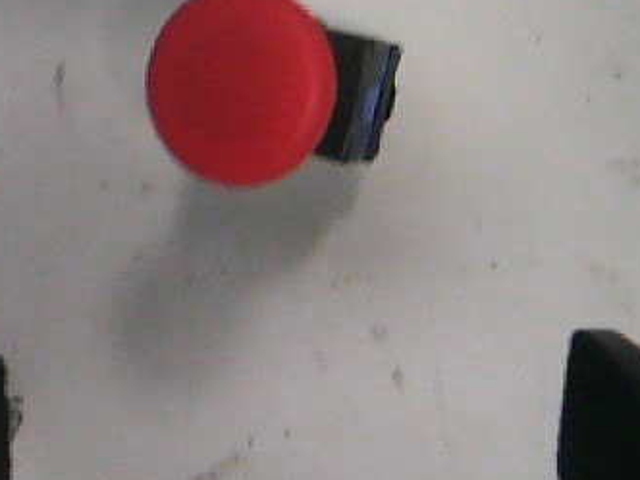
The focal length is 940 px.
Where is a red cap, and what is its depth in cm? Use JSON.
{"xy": [241, 62], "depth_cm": 19.0}
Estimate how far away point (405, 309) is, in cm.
25.6
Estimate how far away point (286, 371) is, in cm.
26.5
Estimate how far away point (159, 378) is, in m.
0.275
